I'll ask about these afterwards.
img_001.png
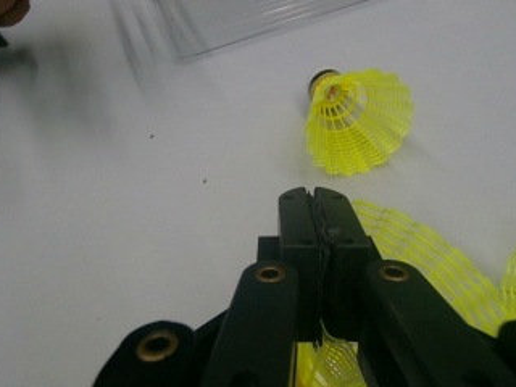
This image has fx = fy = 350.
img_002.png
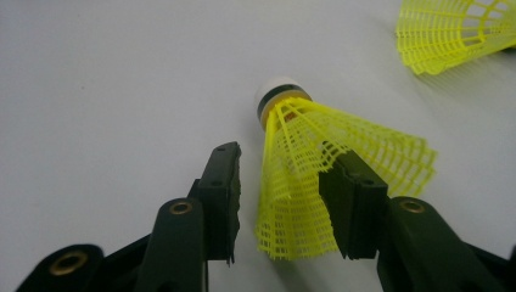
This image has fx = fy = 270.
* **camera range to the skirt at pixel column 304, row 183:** 9.6 centimetres
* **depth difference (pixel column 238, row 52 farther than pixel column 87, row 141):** 2.3 centimetres
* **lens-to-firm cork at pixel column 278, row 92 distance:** 9.8 centimetres
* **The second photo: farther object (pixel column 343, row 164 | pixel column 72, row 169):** Pixel column 72, row 169
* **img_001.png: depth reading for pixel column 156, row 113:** 27.0 centimetres
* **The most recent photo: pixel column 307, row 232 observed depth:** 9.4 centimetres
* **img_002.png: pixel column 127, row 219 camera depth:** 12.4 centimetres
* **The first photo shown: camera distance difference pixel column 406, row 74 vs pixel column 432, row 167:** 5.1 centimetres
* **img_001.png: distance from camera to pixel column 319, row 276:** 8.2 centimetres
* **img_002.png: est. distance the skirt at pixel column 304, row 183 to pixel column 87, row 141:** 12.2 centimetres
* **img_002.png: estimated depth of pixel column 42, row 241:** 12.2 centimetres
